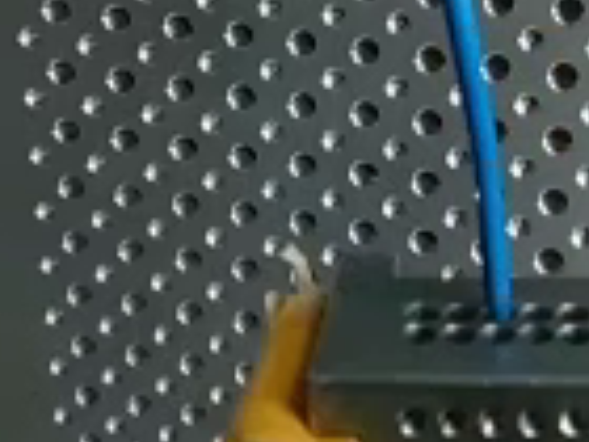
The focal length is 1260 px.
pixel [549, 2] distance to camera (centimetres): 35
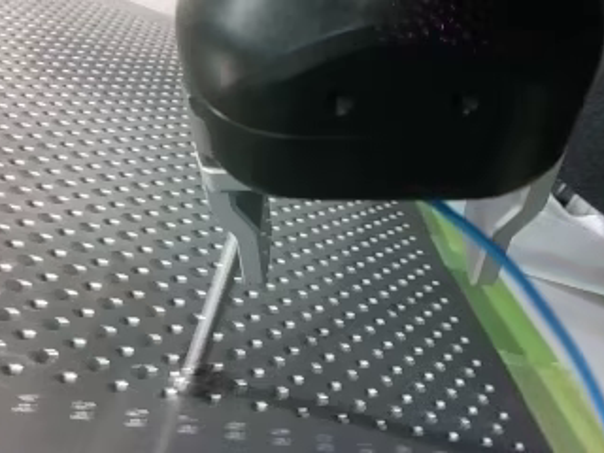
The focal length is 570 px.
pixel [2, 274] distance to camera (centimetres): 27
